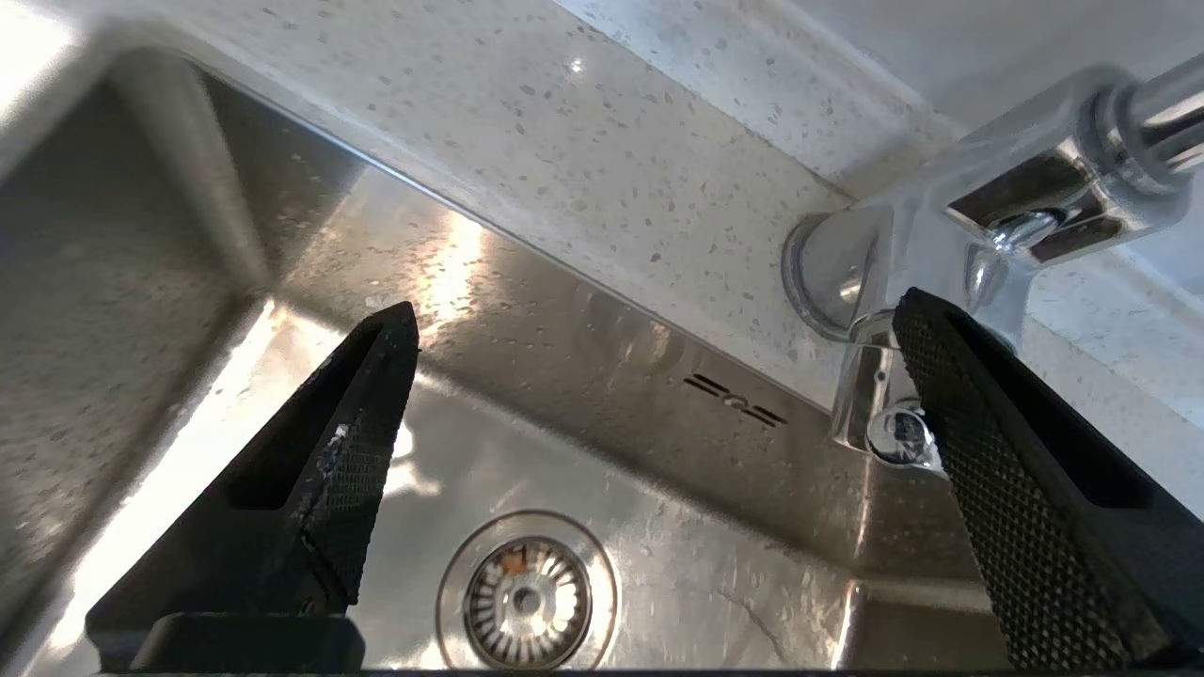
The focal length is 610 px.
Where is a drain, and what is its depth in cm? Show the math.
Location: (529, 579)
Edge pixels: (441, 588), (615, 594)
Span in pixels = √((615 - 441)² + (594 - 588)²) = 174 px
True span ≈ 11.2 cm
Depth = focal length × true span / span in pixels = 610 × 11.2 / 174 = 39.3 cm
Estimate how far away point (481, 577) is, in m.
0.379
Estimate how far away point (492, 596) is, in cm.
37.8
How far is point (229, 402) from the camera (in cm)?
34.4
